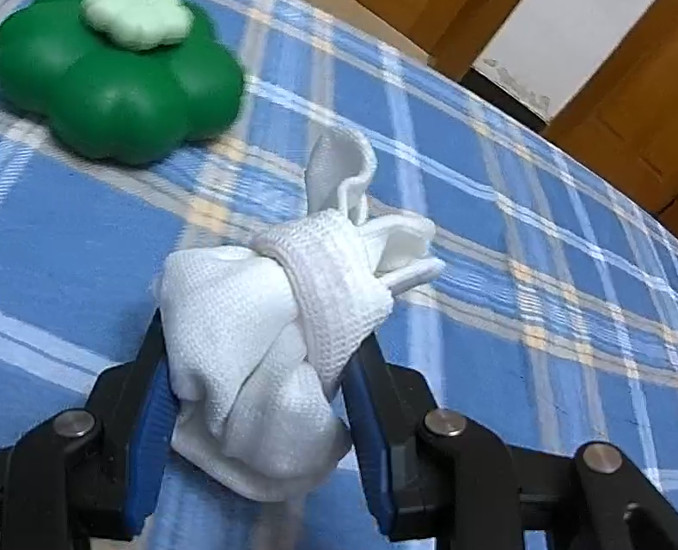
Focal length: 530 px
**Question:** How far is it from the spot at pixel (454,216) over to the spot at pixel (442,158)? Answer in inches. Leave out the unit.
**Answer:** 1.7

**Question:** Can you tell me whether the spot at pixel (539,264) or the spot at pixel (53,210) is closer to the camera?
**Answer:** spot at pixel (53,210)

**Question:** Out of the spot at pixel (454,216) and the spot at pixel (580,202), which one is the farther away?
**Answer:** spot at pixel (580,202)

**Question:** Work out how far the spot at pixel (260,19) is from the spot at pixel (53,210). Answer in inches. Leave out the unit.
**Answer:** 7.0

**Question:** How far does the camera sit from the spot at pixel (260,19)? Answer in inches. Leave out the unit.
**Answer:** 10.3

